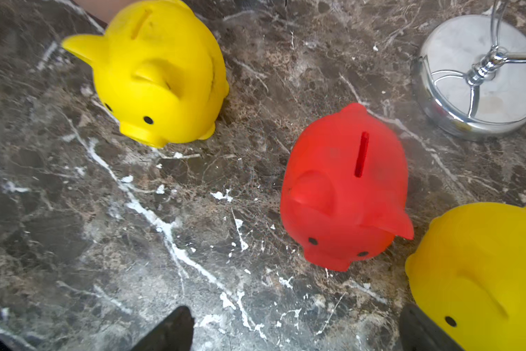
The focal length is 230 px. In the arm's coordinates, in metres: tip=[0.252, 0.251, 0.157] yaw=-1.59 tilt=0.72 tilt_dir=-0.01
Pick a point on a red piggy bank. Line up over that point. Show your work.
Red piggy bank: at (344, 194)
Spot straight below the gripper: (297, 279)
Gap right in the picture ~ 0.030 m
Gap up in the picture ~ 0.059 m
Picture right, in the arm's axes = (cos(yaw), sin(yaw)) = (cos(-1.59), sin(-1.59)) = (-0.019, -1.000)
Picture up, in the arm's axes = (-sin(yaw), cos(yaw)) = (1.000, -0.019)
Move = gap right * picture right + gap up * picture up = 0.030 * (-0.019, -1.000) + 0.059 * (1.000, -0.019) = (0.058, -0.031) m
Target = tip + move = (0.252, 0.251) + (0.058, -0.031) = (0.310, 0.220) m
Length of the move = sqrt(0.058**2 + (-0.031)**2) = 0.066 m
Lined up before the move (within 0.02 m)? 0.066 >= 0.02, so no
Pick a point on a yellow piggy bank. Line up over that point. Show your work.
Yellow piggy bank: at (155, 60)
Spot straight below the gripper: (297, 279)
Gap right in the picture ~ -0.107 m
Gap up in the picture ~ 0.153 m
Picture right, in the arm's axes = (cos(yaw), sin(yaw)) = (cos(-1.59), sin(-1.59)) = (-0.019, -1.000)
Picture up, in the arm's axes = (-sin(yaw), cos(yaw)) = (1.000, -0.019)
Move = gap right * picture right + gap up * picture up = -0.107 * (-0.019, -1.000) + 0.153 * (1.000, -0.019) = (0.155, 0.104) m
Target = tip + move = (0.252, 0.251) + (0.155, 0.104) = (0.407, 0.355) m
Length of the move = sqrt(0.155**2 + 0.104**2) = 0.187 m
Lined up before the move (within 0.02 m)? 0.187 >= 0.02, so no
